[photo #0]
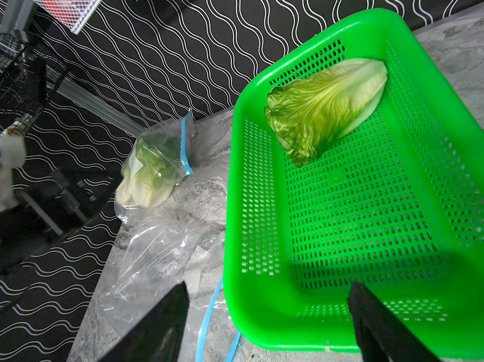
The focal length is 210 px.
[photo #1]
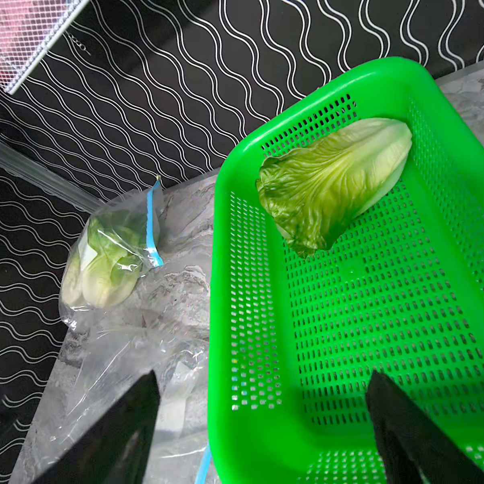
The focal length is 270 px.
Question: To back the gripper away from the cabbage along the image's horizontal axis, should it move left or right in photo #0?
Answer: left

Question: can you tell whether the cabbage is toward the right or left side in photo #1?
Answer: right

